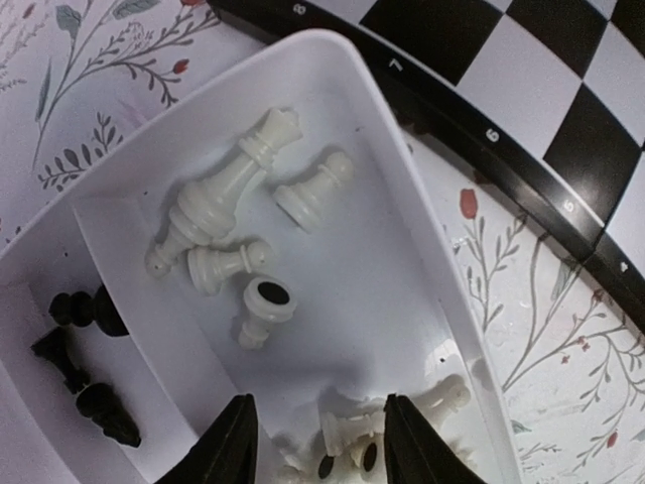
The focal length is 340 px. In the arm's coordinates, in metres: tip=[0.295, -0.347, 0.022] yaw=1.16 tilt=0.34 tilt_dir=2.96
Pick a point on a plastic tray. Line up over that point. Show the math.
Plastic tray: at (381, 327)
Spot straight below the gripper: (325, 382)
Error right in the image ≈ 0.018 m
Error up in the image ≈ 0.021 m
Image right, in the arm's axes = (cos(yaw), sin(yaw)) = (cos(1.16), sin(1.16)) = (0.399, 0.917)
Image up, in the arm's axes = (-sin(yaw), cos(yaw)) = (-0.917, 0.399)
Move = error right × image right + error up × image up = 0.018 × (0.399, 0.917) + 0.021 × (-0.917, 0.399) = (-0.012, 0.025) m
Goal = tip + move = (0.295, -0.347) + (-0.012, 0.025) = (0.283, -0.322) m
Distance to move = √((-0.012)² + 0.025²) = 0.028 m
Lined up before the move (within 0.02 m)? 0.028 ≥ 0.02, so no
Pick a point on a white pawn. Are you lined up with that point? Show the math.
White pawn: at (303, 201)
Spot straight below the gripper: (325, 382)
Error right in the image ≈ -0.005 m
Error up in the image ≈ 0.061 m
Image right, in the arm's axes = (cos(yaw), sin(yaw)) = (cos(1.16), sin(1.16)) = (0.399, 0.917)
Image up, in the arm's axes = (-sin(yaw), cos(yaw)) = (-0.917, 0.399)
Move = error right × image right + error up × image up = -0.005 × (0.399, 0.917) + 0.061 × (-0.917, 0.399) = (-0.058, 0.020) m
Goal = tip + move = (0.295, -0.347) + (-0.058, 0.020) = (0.237, -0.327) m
Distance to move = √((-0.058)² + 0.020²) = 0.061 m
Lined up (within 0.02 m)? 0.061 ≥ 0.02, so no
